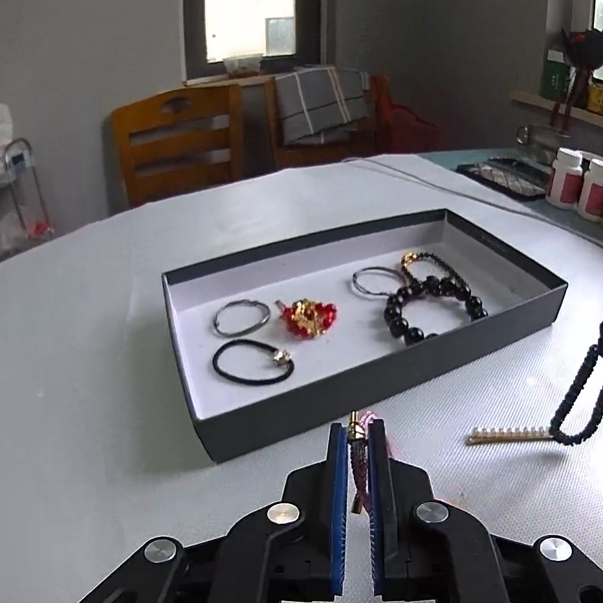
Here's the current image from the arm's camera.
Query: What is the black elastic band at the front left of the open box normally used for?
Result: Tying back hair
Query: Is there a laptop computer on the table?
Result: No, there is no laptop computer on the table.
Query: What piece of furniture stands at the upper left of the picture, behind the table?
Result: A wooden chair
Query: Jaw opening for the red-and-gold charm at [309, 317], in m?
Result: about 0.042 meters
Query: In this image, which is closer: the dark tray at [398, 383] or the red-and-gold charm at [309, 317]?
Result: the dark tray
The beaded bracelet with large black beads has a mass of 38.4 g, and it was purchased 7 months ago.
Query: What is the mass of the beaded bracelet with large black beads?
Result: The mass of the bracelet is 38.4 g.
